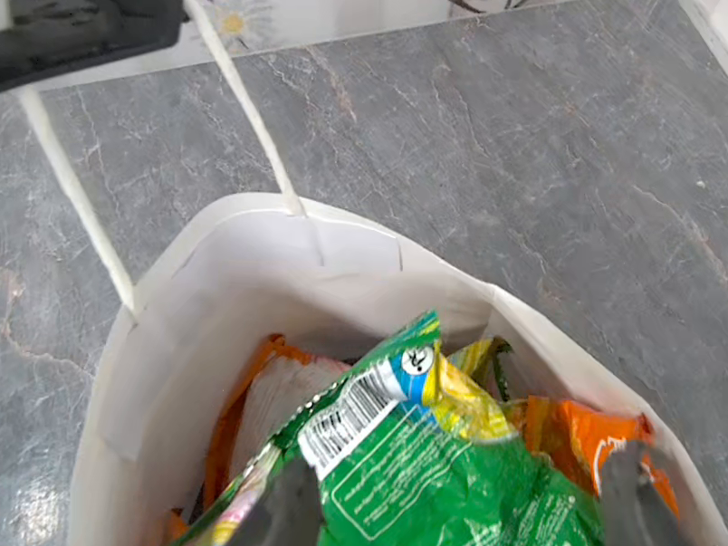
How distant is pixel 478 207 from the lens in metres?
0.51

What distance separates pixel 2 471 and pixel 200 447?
0.22m

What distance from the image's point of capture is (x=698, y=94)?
546 mm

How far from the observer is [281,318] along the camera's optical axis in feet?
0.93

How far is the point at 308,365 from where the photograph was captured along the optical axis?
29.4cm

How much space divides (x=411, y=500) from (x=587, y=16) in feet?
1.77

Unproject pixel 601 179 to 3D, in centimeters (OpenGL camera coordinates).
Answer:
(21.0, 7.6, -51.3)

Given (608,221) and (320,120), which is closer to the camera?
(608,221)

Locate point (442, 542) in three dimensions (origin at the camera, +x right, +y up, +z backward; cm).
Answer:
(2.5, -7.3, -20.0)

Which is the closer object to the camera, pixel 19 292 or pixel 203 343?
pixel 203 343

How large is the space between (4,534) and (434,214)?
13.04 inches

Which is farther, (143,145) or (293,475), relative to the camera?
(143,145)

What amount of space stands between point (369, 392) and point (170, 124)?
0.40m

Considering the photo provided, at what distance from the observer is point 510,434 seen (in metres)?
0.21

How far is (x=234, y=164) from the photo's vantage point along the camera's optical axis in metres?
0.53

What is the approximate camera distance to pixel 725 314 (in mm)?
467

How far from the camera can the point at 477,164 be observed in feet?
1.71

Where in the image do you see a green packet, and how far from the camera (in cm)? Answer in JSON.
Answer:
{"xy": [437, 525], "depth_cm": 20.1}
